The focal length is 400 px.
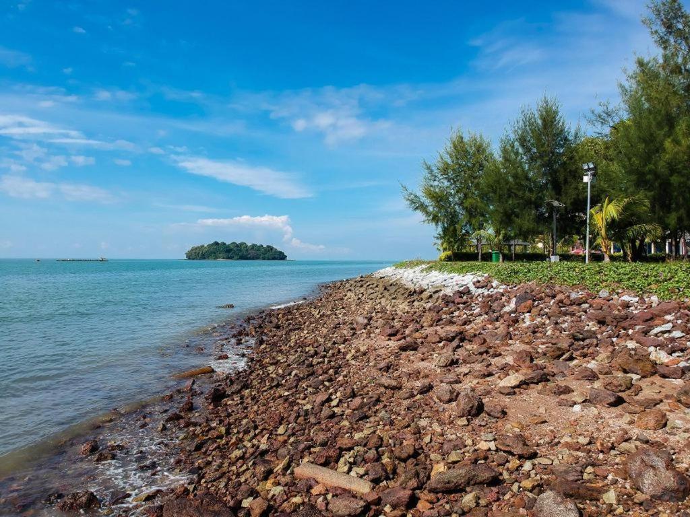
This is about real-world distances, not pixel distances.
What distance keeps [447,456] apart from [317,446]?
194cm

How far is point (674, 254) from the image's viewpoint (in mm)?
23422

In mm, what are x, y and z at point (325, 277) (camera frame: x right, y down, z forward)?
(-3208, 3096, 66375)

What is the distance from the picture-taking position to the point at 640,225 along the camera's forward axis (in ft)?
72.3

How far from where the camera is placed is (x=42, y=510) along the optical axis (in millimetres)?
5512

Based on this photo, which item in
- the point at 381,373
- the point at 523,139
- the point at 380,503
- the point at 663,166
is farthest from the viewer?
the point at 523,139

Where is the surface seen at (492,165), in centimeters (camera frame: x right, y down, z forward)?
(1080, -676, 2900)

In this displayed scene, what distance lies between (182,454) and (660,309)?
33.7 ft

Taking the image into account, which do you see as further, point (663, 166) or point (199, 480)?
point (663, 166)

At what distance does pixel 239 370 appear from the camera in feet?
38.5

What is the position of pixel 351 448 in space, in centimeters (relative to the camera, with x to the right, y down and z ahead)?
(9, 275, 574)

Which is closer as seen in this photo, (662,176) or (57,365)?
(57,365)

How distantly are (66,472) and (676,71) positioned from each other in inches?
1192

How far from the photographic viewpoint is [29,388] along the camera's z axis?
10.7m

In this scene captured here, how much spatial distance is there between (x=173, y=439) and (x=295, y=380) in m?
2.94

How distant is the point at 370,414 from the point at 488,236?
28791 mm

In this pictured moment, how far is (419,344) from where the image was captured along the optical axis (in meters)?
10.4

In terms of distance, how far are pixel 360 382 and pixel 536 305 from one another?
19.2 ft

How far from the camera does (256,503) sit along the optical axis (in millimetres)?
4902

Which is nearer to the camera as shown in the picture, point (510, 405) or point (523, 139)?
point (510, 405)

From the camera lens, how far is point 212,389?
971 cm

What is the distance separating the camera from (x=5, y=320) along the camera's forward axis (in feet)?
74.7

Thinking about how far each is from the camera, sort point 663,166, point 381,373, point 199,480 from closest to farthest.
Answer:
point 199,480, point 381,373, point 663,166
